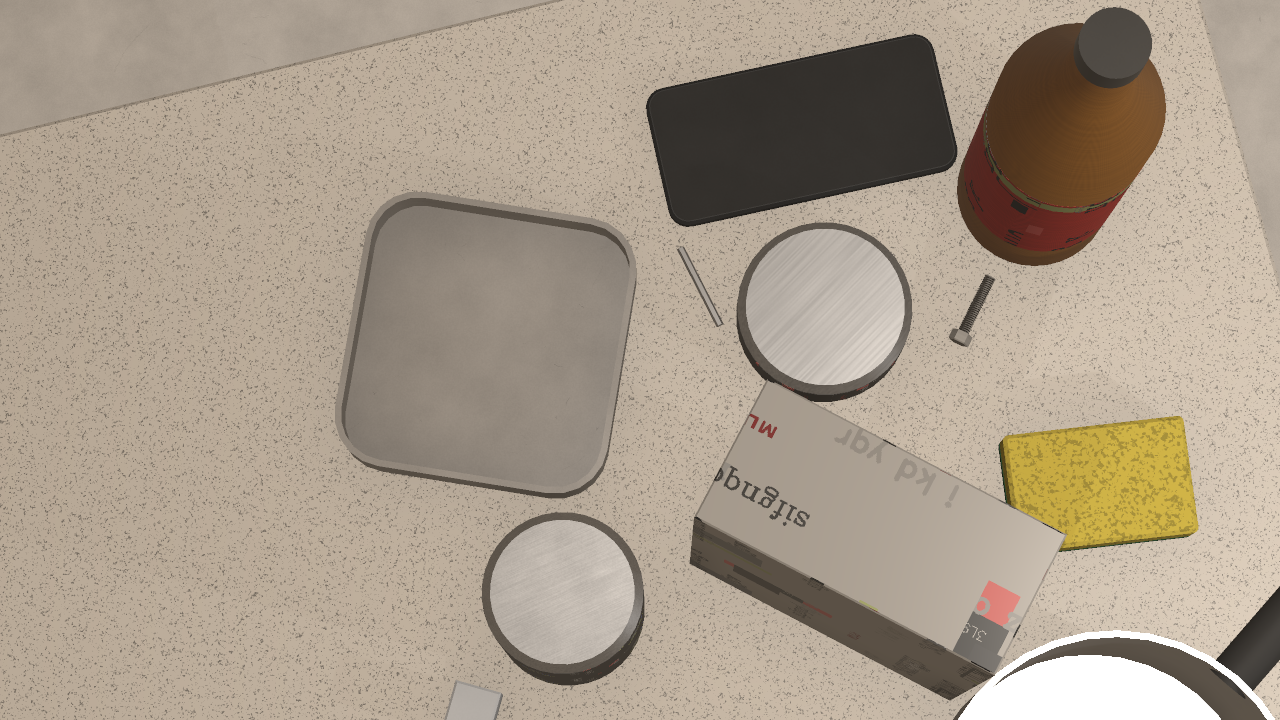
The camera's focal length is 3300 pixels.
[request] How far away from the viewer does the bottle at (1062, 138) sit? Give it in feet. Roughly is fine.
[reply] I'd estimate 5 ft.
[request] The spot at pixel (809, 454) or the phone at (801, 130): which one is nearer the camera?
[reply] It looks like the spot at pixel (809, 454) is nearer.
[request] the depth at the bolt at (972, 313)? Give it in feet. Roughly is fine.
[reply] Somewhere near 5 ft.
[request] How far back from the lens is the spot at pixel (1161, 430)? Give it in feet. Roughly is fine.
[reply] About 5 ft.
[request] Camera distance of the spot at pixel (883, 457)? Give it in feet. Roughly is fine.
[reply] Roughly 5 ft.
